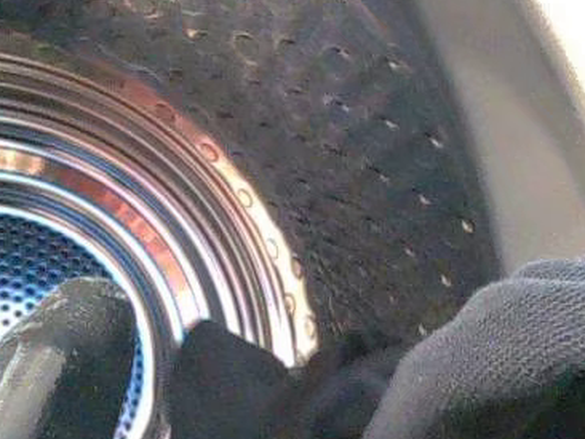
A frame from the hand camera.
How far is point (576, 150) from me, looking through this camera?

8.9 inches

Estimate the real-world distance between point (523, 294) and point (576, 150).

6.4 inches

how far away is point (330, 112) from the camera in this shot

17.6 inches

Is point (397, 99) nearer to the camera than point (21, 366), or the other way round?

point (21, 366)

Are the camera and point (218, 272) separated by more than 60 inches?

no

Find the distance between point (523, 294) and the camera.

3.2 inches

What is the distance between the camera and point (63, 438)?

2.6 inches

